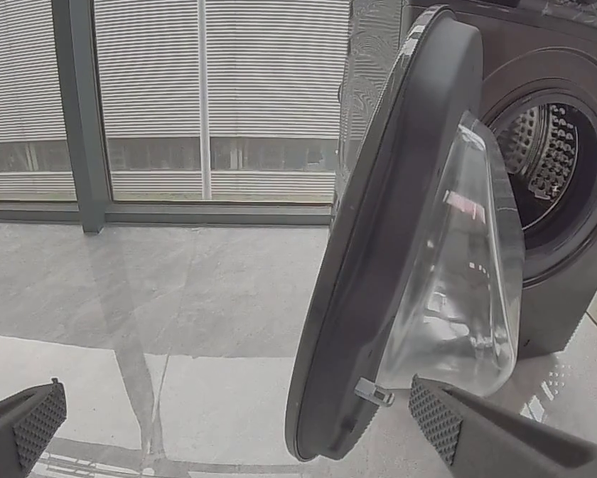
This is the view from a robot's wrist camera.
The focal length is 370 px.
Operator: Give the depth of the open door at (386, 227) relative to the camera. [cm] Just the number.
Robot: 20.0
Operator: Compared with the surface at (38, 60), is the surface at (369, 368) closer to the camera? True or false?
Robot: True
Operator: For my depth test, please say which of the surface at (365, 185) and the surface at (277, 316) is the farther object.
Robot: surface at (277, 316)
Operator: I want to know how far the surface at (139, 114) is from the camera. [cm] Just the number.
Robot: 116.9
